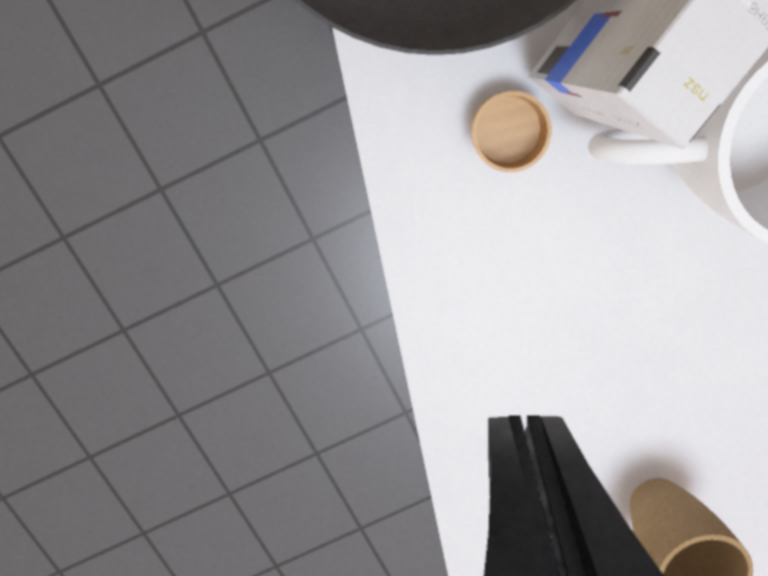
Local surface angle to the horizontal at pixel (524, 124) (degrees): 0
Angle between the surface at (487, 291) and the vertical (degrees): 90
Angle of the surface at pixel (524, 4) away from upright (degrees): 28
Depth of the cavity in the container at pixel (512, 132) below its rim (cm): 1
